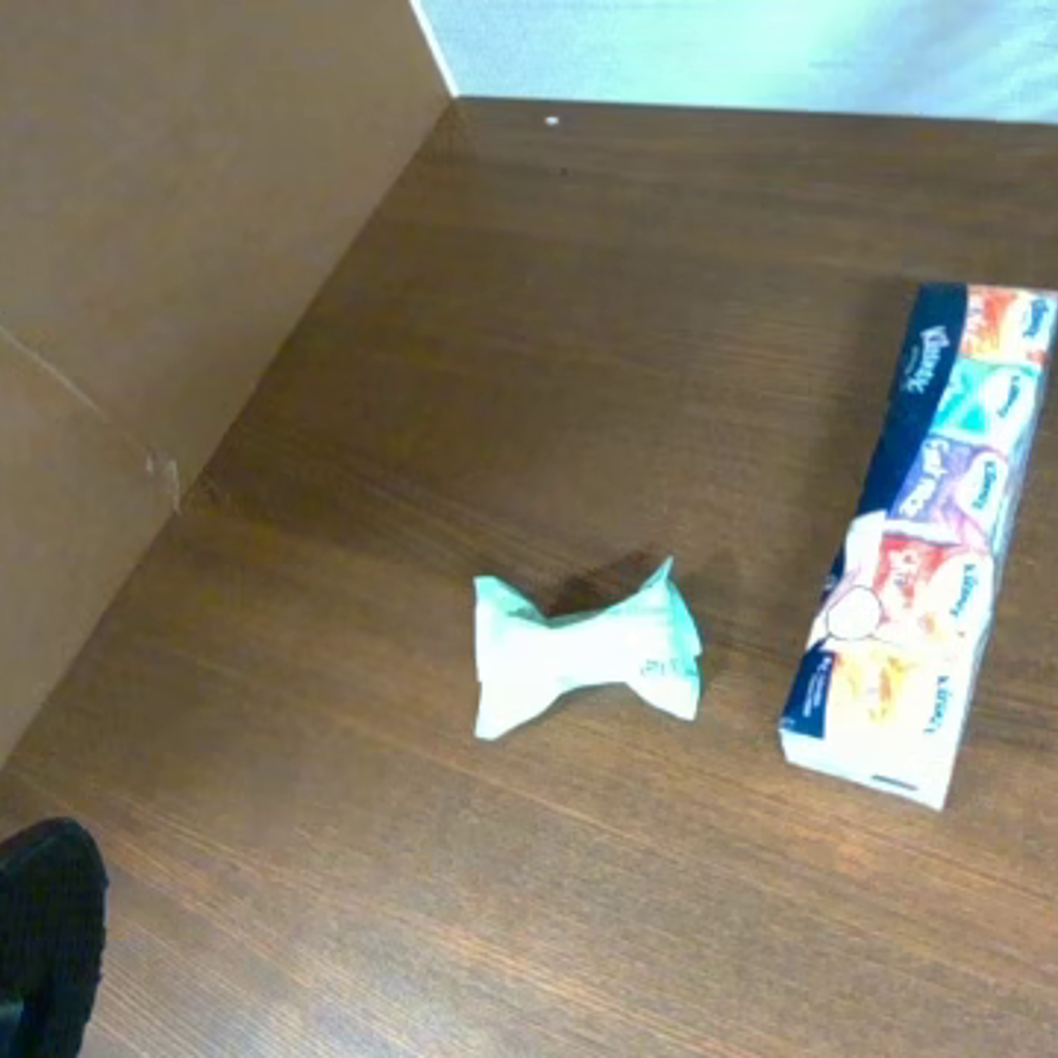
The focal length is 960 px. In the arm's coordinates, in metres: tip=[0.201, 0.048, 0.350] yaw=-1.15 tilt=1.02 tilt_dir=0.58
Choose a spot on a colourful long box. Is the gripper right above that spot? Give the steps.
Colourful long box: at (871, 724)
Spot straight below the gripper: (837, 1050)
Offset right in the image ≈ 0.030 m
Offset up in the image ≈ 0.120 m
Image right, in the arm's axes = (cos(yaw), sin(yaw)) = (cos(-1.15), sin(-1.15)) = (0.408, -0.913)
Image up, in the arm's axes = (-sin(yaw), cos(yaw)) = (0.913, 0.408)
Move = offset right × image right + offset up × image up = 0.030 × (0.408, -0.913) + 0.120 × (0.913, 0.408) = (0.122, 0.022) m
New position = tip + move = (0.201, 0.048) + (0.122, 0.022) = (0.323, 0.070) m
Distance to move = √(0.122² + 0.022²) = 0.124 m
Lined up (within 0.02 m)? 0.124 ≥ 0.02, so no
